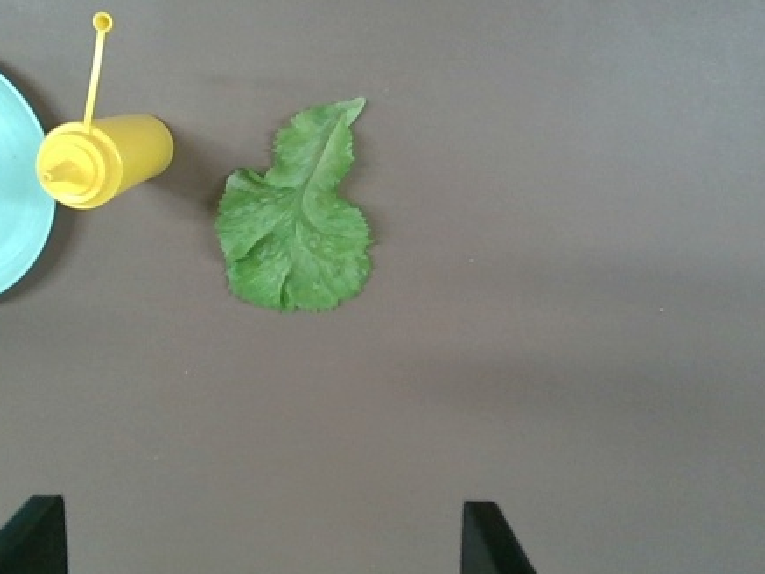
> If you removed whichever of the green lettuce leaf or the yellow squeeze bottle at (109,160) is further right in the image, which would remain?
the yellow squeeze bottle
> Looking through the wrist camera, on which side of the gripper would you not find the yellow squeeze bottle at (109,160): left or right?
right
